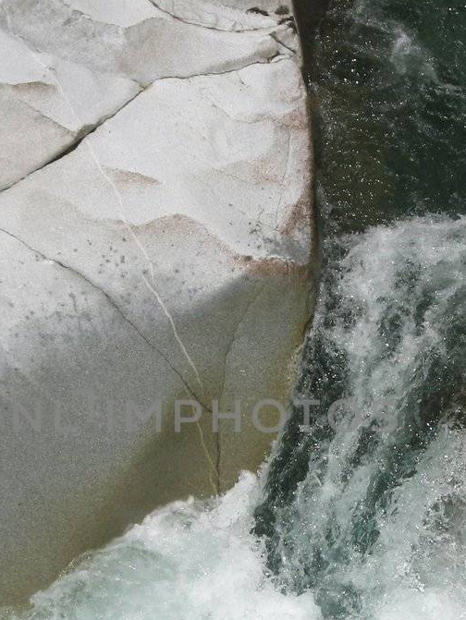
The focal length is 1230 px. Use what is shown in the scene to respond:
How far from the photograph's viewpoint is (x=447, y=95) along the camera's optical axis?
5.76 metres

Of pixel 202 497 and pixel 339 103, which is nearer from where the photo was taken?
pixel 202 497

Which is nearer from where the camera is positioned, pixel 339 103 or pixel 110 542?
pixel 110 542

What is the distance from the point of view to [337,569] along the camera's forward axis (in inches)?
173

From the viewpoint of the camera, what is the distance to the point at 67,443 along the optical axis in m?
4.27

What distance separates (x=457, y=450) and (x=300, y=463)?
0.60 metres

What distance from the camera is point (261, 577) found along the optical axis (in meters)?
4.38

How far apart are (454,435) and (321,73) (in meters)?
1.95

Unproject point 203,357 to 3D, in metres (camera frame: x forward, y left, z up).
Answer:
(4.49, 0.11, -0.17)

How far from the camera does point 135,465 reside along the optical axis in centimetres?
439

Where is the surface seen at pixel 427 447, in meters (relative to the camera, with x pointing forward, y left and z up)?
(4.46, -0.70, -0.50)

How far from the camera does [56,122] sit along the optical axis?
4.56 metres

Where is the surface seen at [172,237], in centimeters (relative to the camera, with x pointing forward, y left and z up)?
(445, 22, 26)

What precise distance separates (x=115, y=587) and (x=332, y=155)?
2.07 metres

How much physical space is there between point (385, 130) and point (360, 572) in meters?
2.05

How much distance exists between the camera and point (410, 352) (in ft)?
15.5

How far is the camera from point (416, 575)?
434cm

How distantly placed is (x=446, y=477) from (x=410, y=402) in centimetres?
36

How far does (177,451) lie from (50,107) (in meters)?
1.35

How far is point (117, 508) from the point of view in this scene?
173 inches
